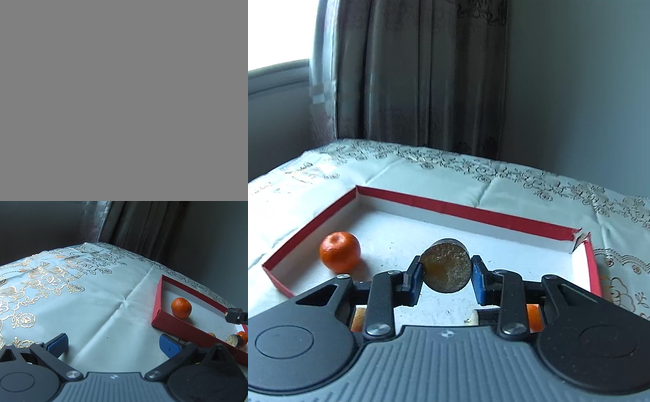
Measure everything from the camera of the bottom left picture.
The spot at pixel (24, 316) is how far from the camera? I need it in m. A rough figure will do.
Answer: 0.15 m.
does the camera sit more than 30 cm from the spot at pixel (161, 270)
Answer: Yes.
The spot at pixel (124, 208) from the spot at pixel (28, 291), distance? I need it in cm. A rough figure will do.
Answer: 66 cm.
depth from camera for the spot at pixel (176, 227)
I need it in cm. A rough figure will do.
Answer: 109 cm.
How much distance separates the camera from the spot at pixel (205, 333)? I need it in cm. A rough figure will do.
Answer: 20 cm.
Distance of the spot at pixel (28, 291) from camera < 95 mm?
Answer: No.
